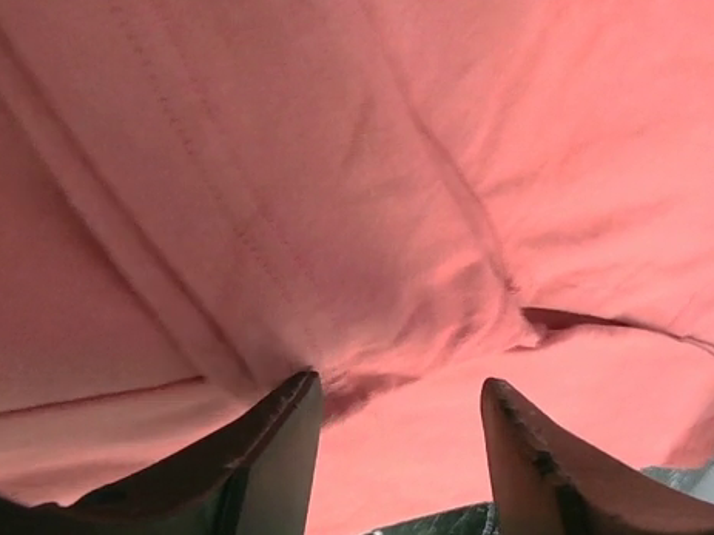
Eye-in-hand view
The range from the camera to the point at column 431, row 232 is 15 cm.
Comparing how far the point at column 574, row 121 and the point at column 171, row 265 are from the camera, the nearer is the point at column 171, row 265.
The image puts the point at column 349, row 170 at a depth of 13 cm.
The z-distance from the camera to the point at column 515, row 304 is 20 cm.
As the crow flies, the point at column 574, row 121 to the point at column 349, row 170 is 8 cm.
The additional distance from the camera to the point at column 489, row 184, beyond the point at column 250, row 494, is 9 cm.
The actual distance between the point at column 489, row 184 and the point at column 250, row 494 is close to 11 cm.
